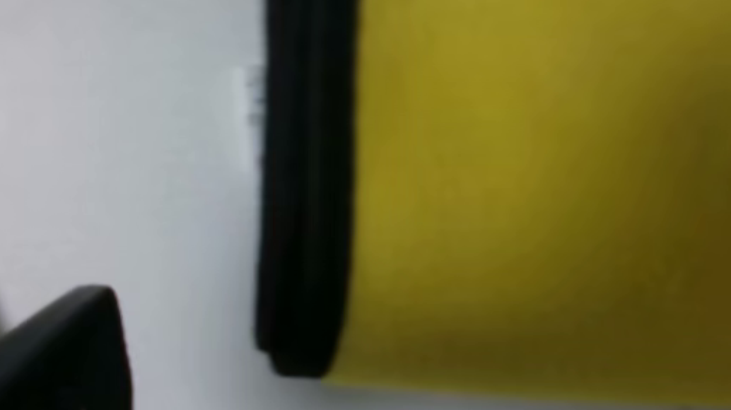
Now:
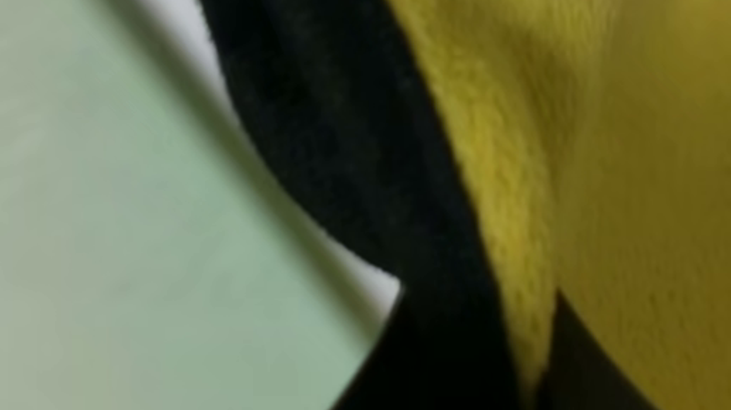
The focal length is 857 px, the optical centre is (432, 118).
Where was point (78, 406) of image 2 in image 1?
out of view
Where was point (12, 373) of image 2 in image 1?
out of view
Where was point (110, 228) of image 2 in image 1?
out of view
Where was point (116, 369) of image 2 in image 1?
out of view
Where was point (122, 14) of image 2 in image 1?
out of view
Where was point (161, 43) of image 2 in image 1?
out of view
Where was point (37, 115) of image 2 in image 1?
out of view
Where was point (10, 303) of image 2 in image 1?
out of view
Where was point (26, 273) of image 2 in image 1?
out of view
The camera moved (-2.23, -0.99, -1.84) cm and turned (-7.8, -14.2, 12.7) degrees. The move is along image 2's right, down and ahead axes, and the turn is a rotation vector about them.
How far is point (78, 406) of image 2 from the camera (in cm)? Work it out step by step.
Same point in image 1: out of view, so can't triangulate
Depth ≈ 24.7 cm
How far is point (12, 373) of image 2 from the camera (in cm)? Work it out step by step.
Same point in image 1: out of view, so can't triangulate
Depth ≈ 24.5 cm
